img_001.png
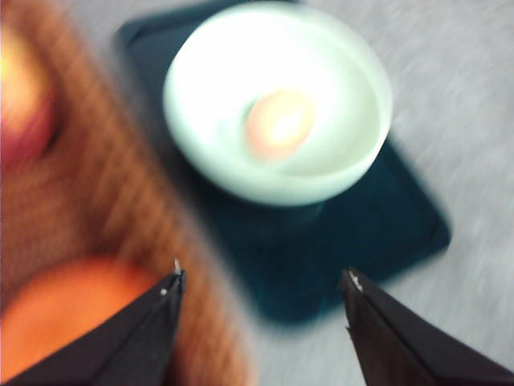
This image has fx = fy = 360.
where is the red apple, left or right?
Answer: Left.
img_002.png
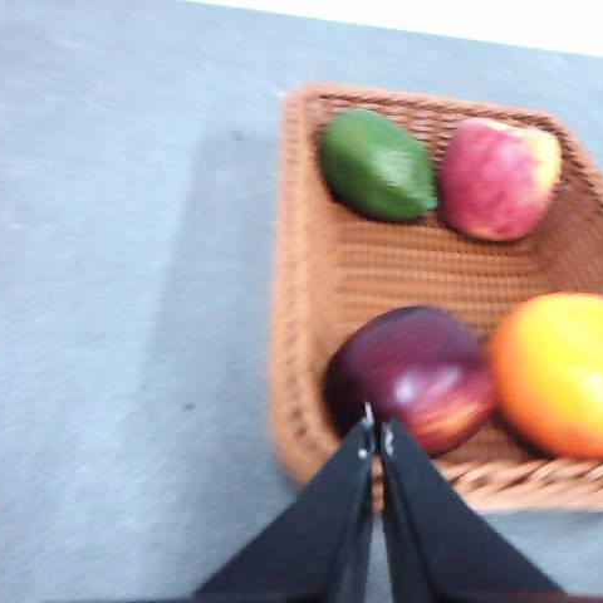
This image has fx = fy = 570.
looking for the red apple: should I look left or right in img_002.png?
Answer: Right.
